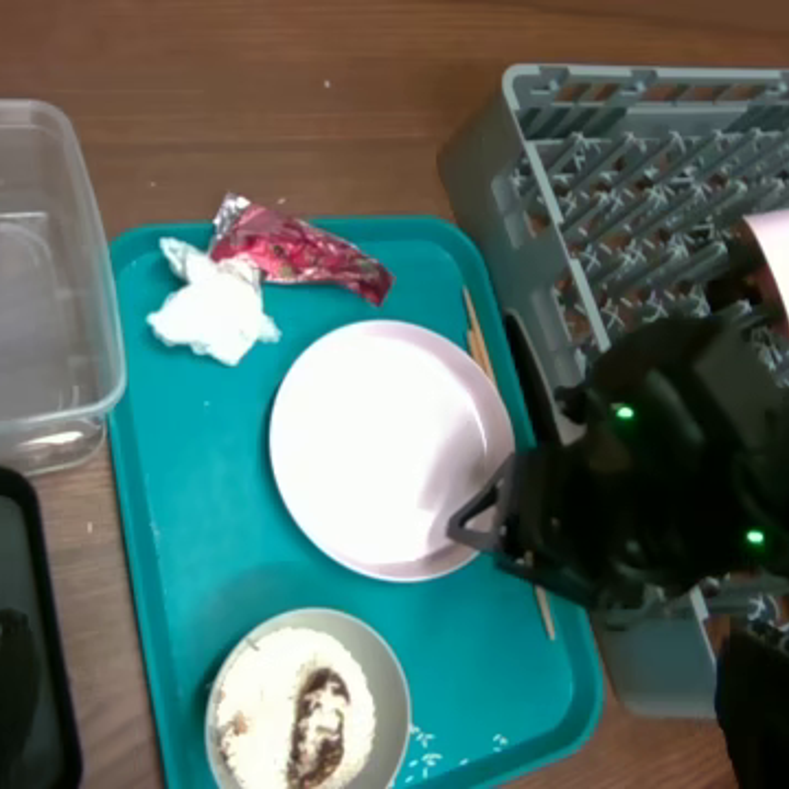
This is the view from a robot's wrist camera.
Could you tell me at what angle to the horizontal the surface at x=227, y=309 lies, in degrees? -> 22°
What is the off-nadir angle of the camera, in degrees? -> 29°
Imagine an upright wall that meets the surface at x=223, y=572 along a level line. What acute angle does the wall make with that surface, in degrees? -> 90°
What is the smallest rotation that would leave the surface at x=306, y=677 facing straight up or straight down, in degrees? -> 15°
